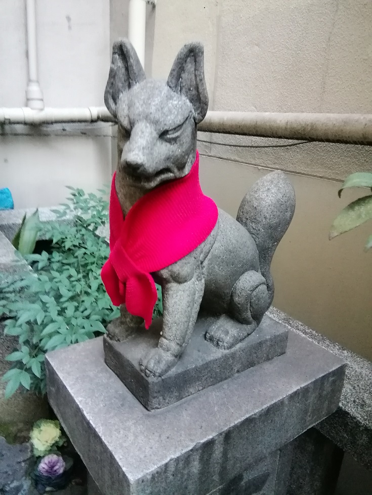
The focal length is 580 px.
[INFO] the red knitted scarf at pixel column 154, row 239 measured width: 13.7 centimeters
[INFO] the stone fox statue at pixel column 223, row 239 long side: 50.4 centimeters
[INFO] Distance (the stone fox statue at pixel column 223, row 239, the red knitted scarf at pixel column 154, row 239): 13.7 centimeters
